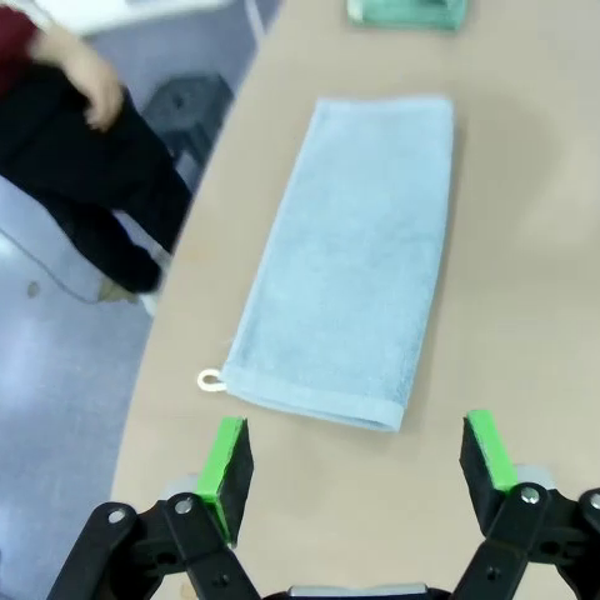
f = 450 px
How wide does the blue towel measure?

0.174 m

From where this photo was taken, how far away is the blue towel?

Maybe 0.433 m.

